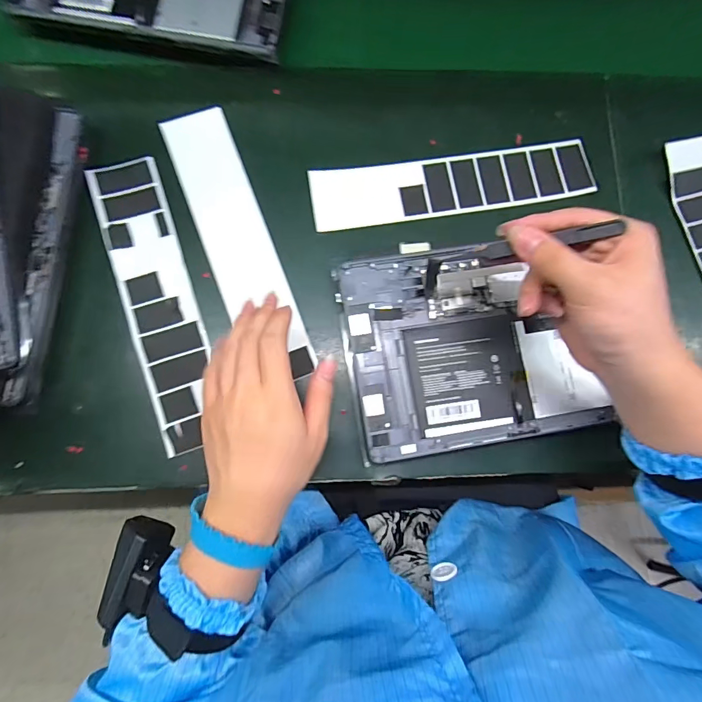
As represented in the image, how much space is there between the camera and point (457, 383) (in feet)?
1.13

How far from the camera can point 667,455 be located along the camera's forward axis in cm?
27.3

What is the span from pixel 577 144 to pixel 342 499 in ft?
1.49

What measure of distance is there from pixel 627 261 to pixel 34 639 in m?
1.31

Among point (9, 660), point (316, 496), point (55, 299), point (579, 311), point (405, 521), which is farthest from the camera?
point (9, 660)

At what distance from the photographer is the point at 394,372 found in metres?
0.35

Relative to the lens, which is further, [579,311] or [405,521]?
[405,521]

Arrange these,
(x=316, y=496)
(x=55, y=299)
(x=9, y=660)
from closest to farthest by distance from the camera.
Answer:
(x=55, y=299) → (x=316, y=496) → (x=9, y=660)

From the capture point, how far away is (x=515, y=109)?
40.6 centimetres

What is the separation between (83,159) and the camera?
1.198ft

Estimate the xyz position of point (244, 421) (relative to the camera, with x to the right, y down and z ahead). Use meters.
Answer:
(-0.070, 0.047, 0.275)

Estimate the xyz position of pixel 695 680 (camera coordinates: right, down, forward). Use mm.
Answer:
(157, 149, 189)

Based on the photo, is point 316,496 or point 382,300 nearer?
point 382,300

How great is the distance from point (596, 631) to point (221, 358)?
0.27m

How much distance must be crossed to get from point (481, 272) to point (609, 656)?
0.27m

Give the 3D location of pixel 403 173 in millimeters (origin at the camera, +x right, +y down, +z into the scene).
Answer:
(50, -168, 395)

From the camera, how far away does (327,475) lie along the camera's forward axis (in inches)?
14.10

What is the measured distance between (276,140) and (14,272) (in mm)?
245

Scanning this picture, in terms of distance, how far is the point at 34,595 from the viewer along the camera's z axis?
0.95m

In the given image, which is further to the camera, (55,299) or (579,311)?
(55,299)

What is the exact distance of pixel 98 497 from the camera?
97.9 centimetres

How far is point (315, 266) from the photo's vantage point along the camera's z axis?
37.8 cm

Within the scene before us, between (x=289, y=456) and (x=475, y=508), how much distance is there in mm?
225
